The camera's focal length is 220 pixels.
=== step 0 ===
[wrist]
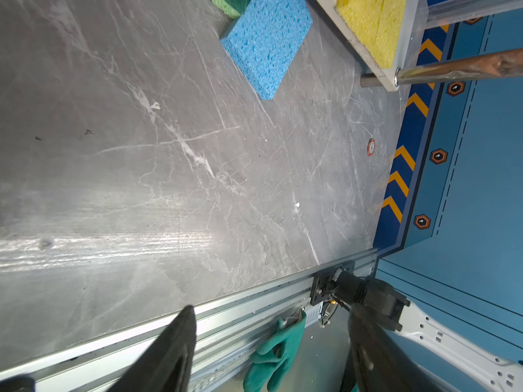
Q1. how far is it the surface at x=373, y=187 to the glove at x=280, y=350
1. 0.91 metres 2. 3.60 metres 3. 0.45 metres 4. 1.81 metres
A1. 3

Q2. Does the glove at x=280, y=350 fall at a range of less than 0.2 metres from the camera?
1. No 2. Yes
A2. 1

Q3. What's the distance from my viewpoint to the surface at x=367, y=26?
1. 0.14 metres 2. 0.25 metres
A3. 2

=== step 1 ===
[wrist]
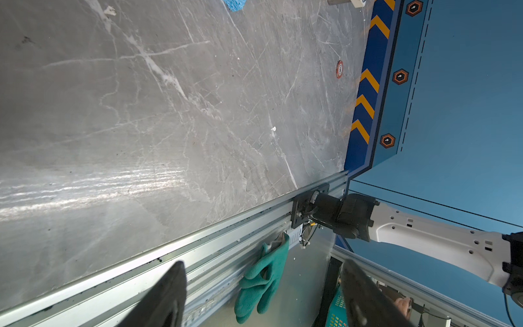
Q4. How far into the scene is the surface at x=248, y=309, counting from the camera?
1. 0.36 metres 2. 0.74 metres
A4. 1

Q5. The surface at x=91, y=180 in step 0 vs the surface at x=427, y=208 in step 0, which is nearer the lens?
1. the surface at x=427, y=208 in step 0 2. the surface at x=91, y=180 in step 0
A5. 2

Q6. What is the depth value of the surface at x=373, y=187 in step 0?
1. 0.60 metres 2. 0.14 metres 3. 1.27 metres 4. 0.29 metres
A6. 1

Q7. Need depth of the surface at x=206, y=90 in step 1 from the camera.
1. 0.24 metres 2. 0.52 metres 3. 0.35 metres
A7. 1

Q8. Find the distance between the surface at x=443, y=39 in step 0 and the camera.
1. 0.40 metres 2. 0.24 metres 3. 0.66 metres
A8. 3

